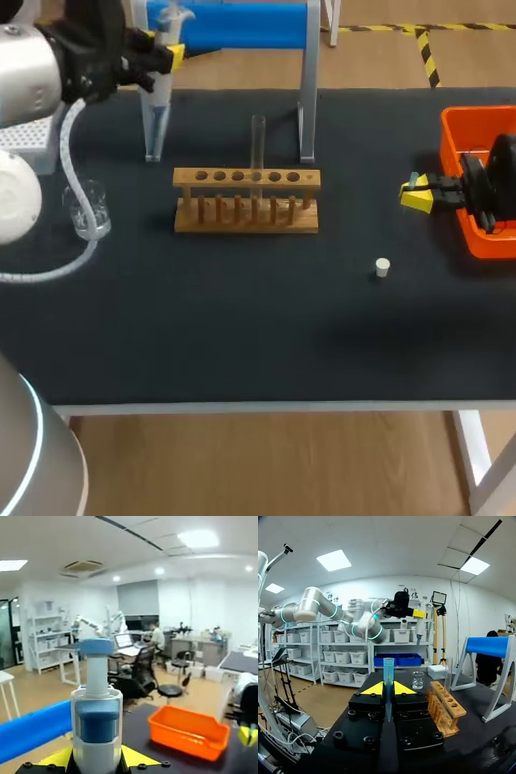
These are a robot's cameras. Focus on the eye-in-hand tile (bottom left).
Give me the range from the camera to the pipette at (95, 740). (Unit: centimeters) About 8.3 centimeters
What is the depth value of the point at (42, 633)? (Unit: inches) About 173.2 inches
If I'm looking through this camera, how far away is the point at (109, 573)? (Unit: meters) About 4.661 meters
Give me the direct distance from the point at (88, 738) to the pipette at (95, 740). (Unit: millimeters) About 4 millimeters
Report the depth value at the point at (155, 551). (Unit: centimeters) About 344.7 centimeters
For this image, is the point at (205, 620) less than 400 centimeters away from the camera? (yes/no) No
